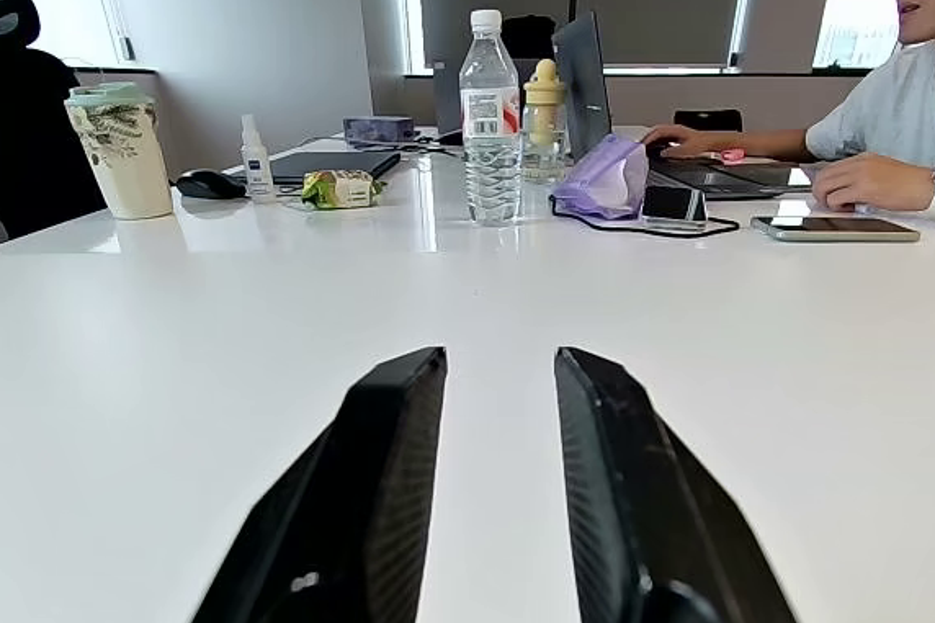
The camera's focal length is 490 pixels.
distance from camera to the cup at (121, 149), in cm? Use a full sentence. Seen from the camera, the cup at (121, 149) lies at a depth of 56.9 cm.
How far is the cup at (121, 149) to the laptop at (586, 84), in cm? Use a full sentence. Between the cup at (121, 149) and the laptop at (586, 84), the distance is 62.1 cm.
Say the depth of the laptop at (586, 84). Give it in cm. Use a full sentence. The laptop at (586, 84) is at a depth of 76.6 cm.
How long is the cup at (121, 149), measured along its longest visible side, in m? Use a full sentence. Measured along its longest side, the cup at (121, 149) is about 0.156 m.
